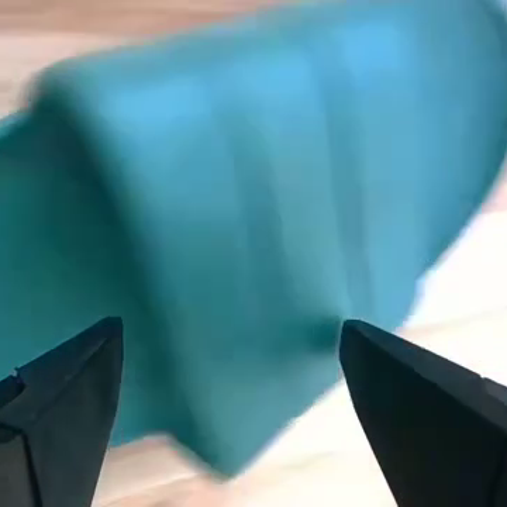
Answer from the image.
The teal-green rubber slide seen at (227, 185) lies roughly 38 mm from the fingertips.
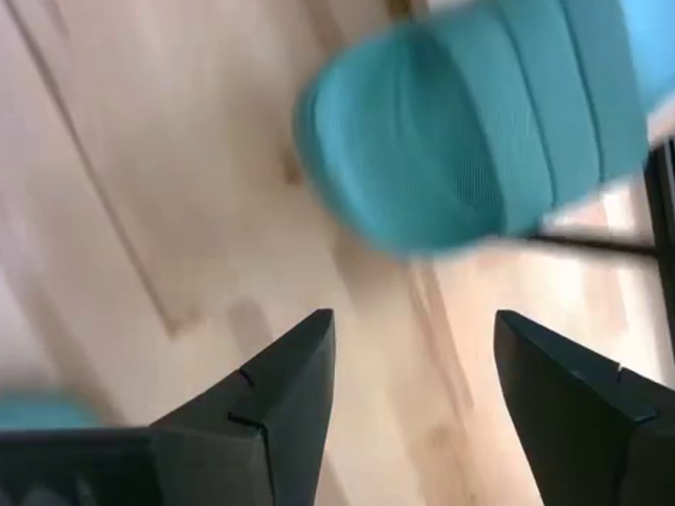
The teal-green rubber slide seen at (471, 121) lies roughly 99 mm from the fingertips.
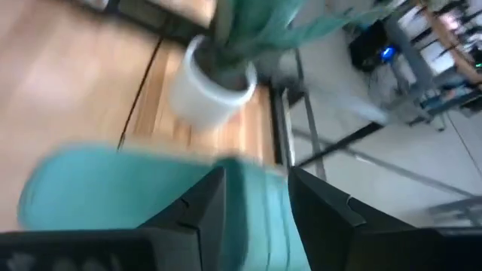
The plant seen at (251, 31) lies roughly 155 mm from the fingertips.
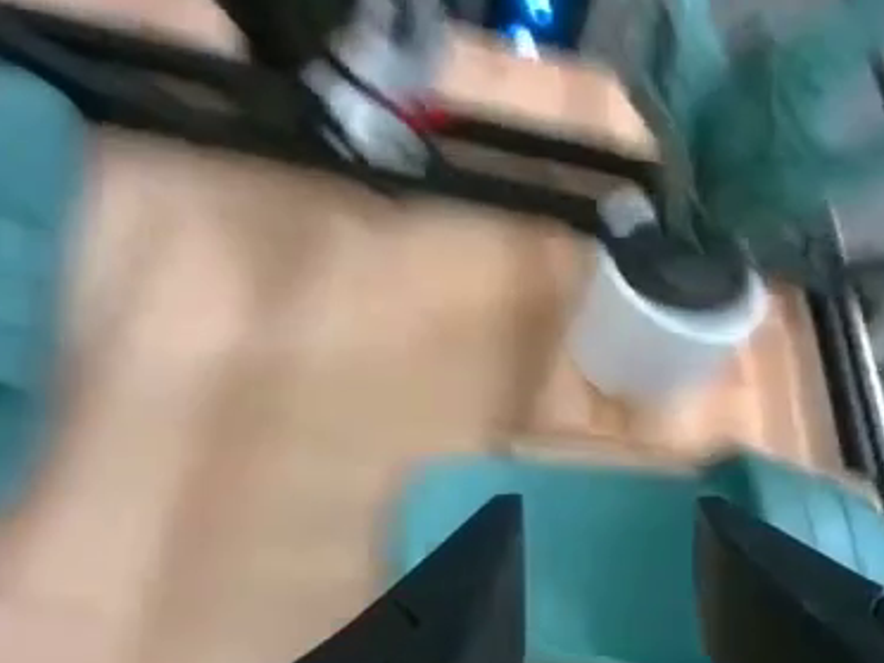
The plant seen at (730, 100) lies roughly 252 mm from the fingertips.
